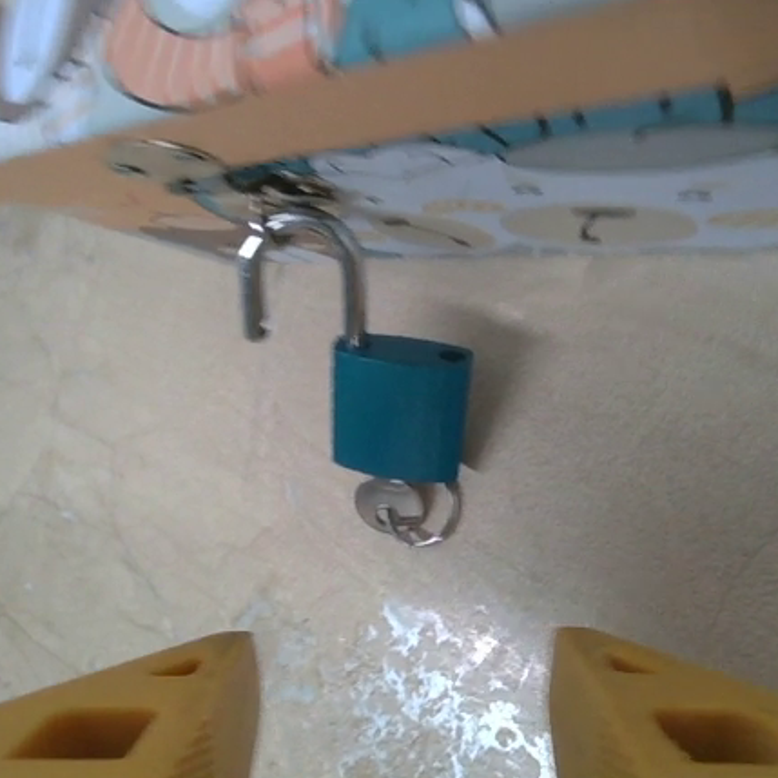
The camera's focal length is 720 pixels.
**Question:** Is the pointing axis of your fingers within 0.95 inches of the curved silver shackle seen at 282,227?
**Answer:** no

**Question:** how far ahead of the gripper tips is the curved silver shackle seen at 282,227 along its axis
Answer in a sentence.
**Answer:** The gripper's remaining advance to be level with the curved silver shackle seen at 282,227 is 4.6 centimetres.

